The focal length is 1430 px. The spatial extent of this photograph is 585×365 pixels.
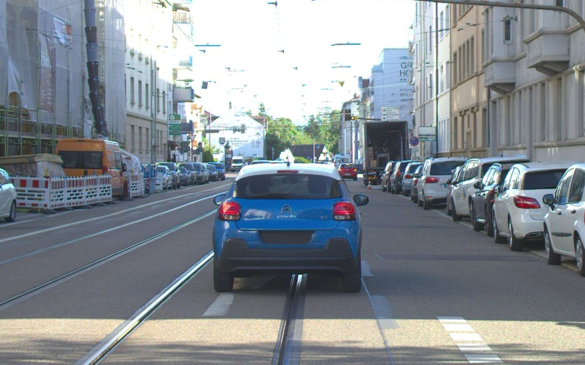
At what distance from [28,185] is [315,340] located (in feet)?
95.8

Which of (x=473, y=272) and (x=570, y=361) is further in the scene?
(x=473, y=272)

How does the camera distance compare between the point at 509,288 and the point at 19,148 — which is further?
the point at 19,148

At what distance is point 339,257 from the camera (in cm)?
1545

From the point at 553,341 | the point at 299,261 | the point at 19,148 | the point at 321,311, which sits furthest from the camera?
the point at 19,148

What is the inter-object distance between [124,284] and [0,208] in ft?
68.6

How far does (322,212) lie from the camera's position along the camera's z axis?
50.8ft

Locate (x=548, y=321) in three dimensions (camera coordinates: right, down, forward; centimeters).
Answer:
(239, 129, 1331)

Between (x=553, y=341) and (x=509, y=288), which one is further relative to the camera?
(x=509, y=288)

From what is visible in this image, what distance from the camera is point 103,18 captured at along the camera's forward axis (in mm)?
64718

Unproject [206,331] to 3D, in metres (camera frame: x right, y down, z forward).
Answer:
(-0.74, 1.29, 12.40)

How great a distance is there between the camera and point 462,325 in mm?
12820

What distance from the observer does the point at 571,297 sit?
15.7m

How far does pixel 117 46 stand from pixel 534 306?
58589 mm

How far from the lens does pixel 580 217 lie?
65.6 ft

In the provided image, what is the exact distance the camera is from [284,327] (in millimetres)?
13089

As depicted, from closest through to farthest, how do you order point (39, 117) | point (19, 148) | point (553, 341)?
point (553, 341), point (19, 148), point (39, 117)

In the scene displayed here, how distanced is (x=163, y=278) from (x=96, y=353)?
657 centimetres

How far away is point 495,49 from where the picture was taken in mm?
65033

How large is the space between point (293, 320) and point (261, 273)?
2916 millimetres

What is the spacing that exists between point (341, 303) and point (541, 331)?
282 centimetres

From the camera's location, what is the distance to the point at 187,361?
1060 cm

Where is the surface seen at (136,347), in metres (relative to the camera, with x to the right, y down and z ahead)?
(-1.25, 1.31, 11.47)
